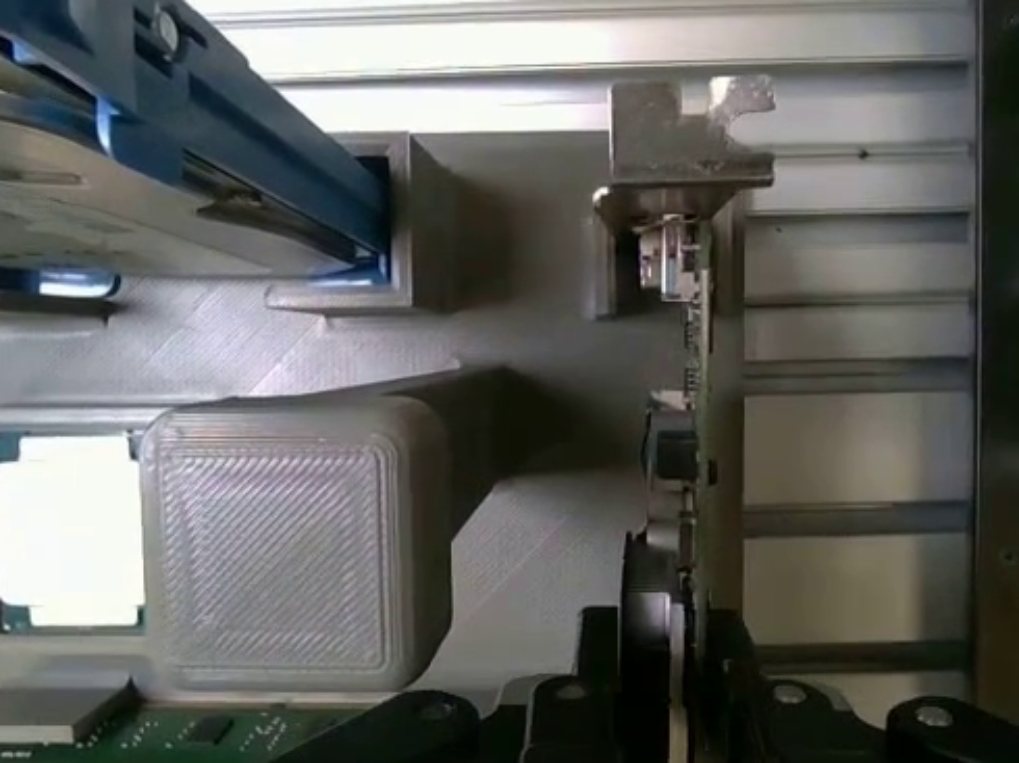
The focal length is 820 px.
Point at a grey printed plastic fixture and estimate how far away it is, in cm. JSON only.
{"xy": [520, 518], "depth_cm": 21.7}
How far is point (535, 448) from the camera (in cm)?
21.5
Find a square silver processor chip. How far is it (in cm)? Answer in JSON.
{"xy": [61, 529], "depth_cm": 20.4}
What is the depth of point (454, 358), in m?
0.215
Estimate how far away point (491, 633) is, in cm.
22.0
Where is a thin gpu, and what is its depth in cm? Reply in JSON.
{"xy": [681, 456], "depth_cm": 14.4}
